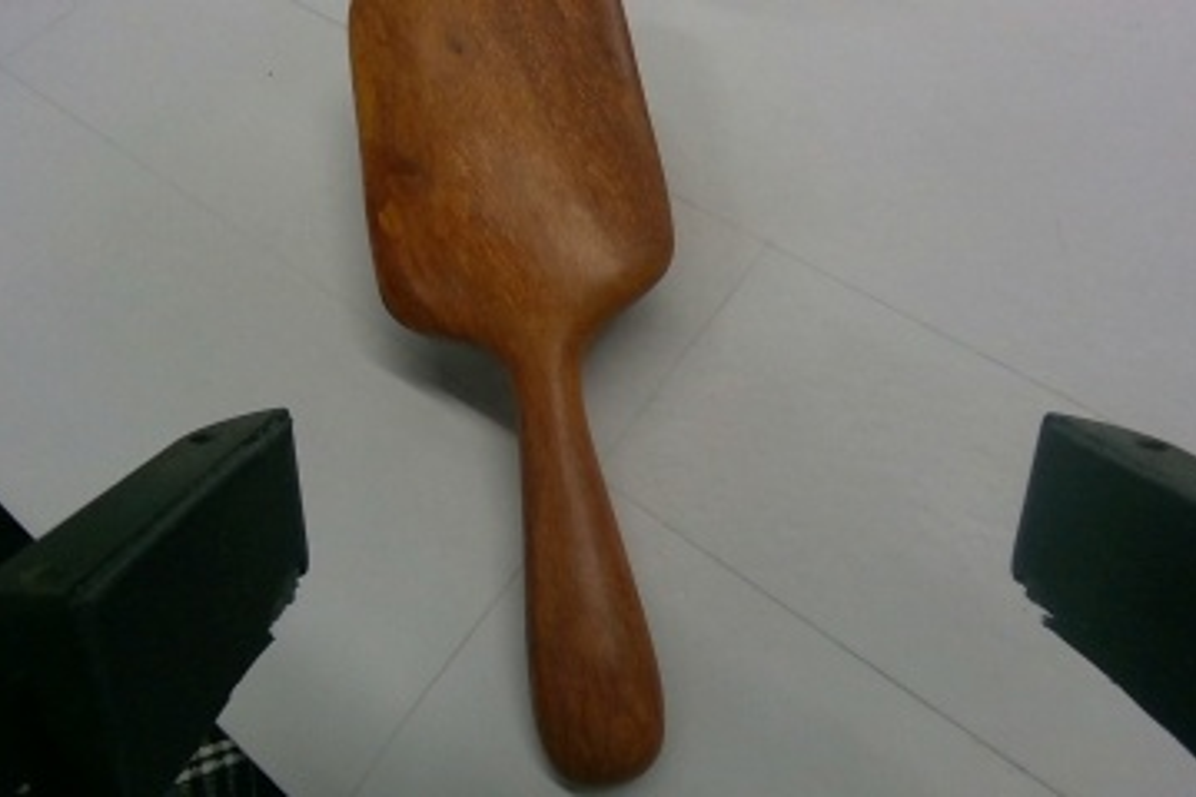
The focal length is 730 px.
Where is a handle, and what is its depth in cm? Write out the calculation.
Location: (599, 705)
Edge pixels: (525, 573), (627, 559)
Span in the image = √((627 - 525)² + (573 - 559)²) = 103 px
Real span ≈ 2.4 cm
Depth = focal length · real span / span in the image = 730 · 2.4 / 103 = 17.0 cm
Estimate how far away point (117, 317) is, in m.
0.236
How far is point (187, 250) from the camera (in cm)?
24.5
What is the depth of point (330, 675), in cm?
18.5
